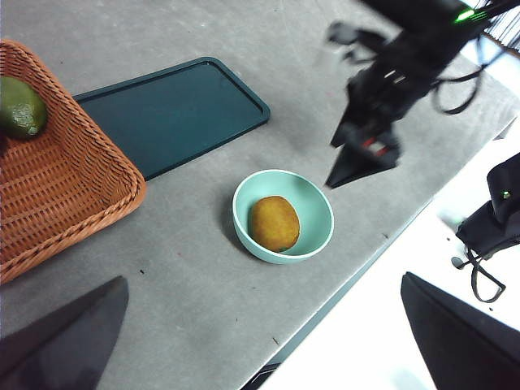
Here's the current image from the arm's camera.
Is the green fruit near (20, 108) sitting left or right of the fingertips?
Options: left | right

left

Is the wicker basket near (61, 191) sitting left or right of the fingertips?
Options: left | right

left

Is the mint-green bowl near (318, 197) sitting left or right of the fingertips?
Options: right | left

right

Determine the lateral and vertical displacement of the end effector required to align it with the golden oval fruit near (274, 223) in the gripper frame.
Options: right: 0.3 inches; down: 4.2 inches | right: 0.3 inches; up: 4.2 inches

right: 0.3 inches; down: 4.2 inches

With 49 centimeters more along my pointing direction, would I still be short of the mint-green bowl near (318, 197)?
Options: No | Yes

No

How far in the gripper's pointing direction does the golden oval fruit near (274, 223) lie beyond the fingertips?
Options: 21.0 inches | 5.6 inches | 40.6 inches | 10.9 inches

10.9 inches

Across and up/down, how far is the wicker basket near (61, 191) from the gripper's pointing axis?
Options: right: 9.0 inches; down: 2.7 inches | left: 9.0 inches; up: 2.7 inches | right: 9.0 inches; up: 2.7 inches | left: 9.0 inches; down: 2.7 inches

left: 9.0 inches; down: 2.7 inches

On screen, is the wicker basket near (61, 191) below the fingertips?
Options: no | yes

no

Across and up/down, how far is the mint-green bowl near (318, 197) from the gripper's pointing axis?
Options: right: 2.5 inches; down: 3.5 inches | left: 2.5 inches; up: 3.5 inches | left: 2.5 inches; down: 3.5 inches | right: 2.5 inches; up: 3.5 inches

right: 2.5 inches; down: 3.5 inches

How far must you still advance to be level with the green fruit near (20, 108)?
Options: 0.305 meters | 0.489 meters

0.305 meters

